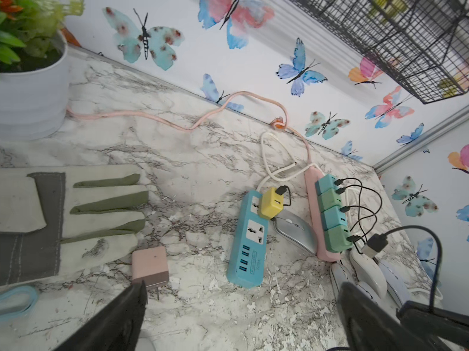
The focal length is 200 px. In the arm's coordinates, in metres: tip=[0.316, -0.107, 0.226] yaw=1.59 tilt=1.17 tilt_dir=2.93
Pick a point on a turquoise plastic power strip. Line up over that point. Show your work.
Turquoise plastic power strip: at (246, 263)
Where the gripper would land: (156, 319)
Gap right in the image ≈ 0.112 m
Gap up in the image ≈ 0.069 m
Image right, in the arm's axes = (cos(yaw), sin(yaw)) = (cos(1.59), sin(1.59)) = (-0.019, 1.000)
Image up, in the arm's axes = (-sin(yaw), cos(yaw)) = (-1.000, -0.019)
Move = gap right × image right + gap up × image up = 0.112 × (-0.019, 1.000) + 0.069 × (-1.000, -0.019) = (-0.071, 0.111) m
Goal = tip + move = (0.316, -0.107) + (-0.071, 0.111) = (0.245, 0.004) m
Length of the move = √((-0.071)² + 0.111²) = 0.132 m
Lined up before the move (within 0.02 m)? 0.132 ≥ 0.02, so no
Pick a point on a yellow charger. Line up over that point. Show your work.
Yellow charger: at (271, 199)
Where the gripper would land: (156, 319)
Gap right in the image ≈ 0.138 m
Gap up in the image ≈ 0.161 m
Image right, in the arm's axes = (cos(yaw), sin(yaw)) = (cos(1.59), sin(1.59)) = (-0.019, 1.000)
Image up, in the arm's axes = (-sin(yaw), cos(yaw)) = (-1.000, -0.019)
Move = gap right × image right + gap up × image up = 0.138 × (-0.019, 1.000) + 0.161 × (-1.000, -0.019) = (-0.164, 0.135) m
Goal = tip + move = (0.316, -0.107) + (-0.164, 0.135) = (0.152, 0.028) m
Length of the move = √((-0.164)² + 0.135²) = 0.212 m
Lined up before the move (within 0.02 m)? 0.212 ≥ 0.02, so no
